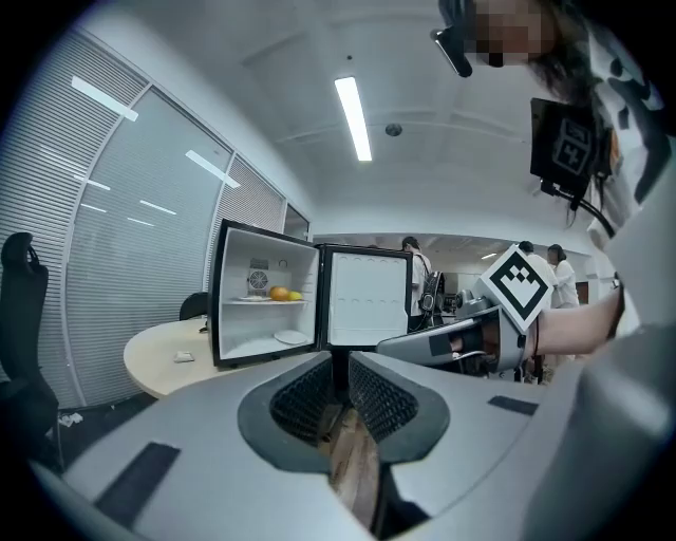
[request] distance from camera to point (436, 232)?
[reply] About 2.62 m
[request] I'm trying to tell which is farther from the camera, point (398, 228) or point (255, 383).
[reply] Point (398, 228)
[request] What's the range from the camera to point (412, 230)?
[reply] About 2.75 m
[request] Tell me the distance from the viewpoint to point (442, 173).
[reply] About 2.55 m
[request] Is point (437, 141) less than 0.81 m away from where the picture was taken?
[reply] No
[request] Let me know the depth of point (396, 290).
[reply] About 0.68 m
[request] Give an estimate of the distance between point (437, 141) and point (398, 228).
[reply] About 1.75 m
